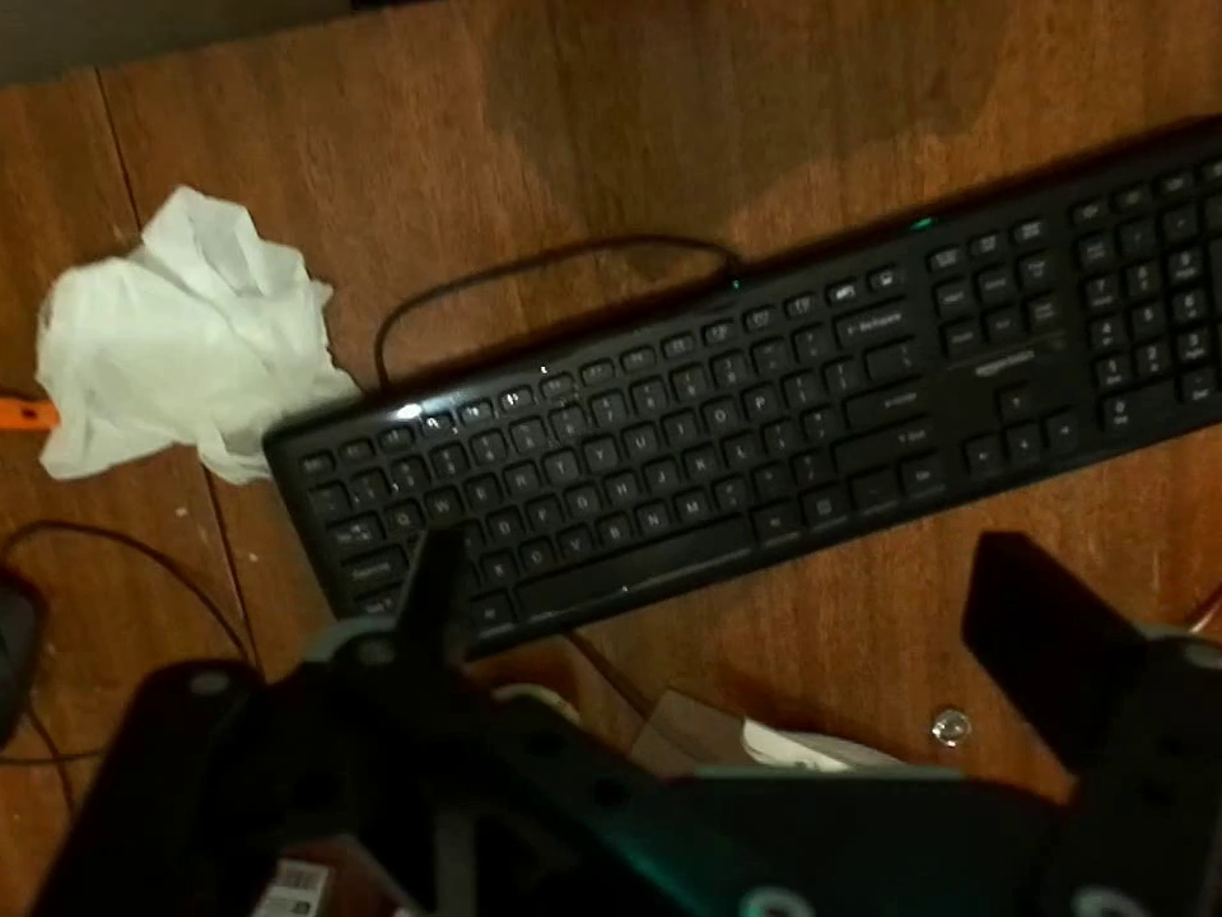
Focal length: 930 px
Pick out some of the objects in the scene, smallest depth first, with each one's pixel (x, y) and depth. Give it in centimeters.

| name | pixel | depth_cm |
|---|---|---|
| white crumpled tissue | [210, 334] | 41.9 |
| small silver screw | [950, 727] | 48.0 |

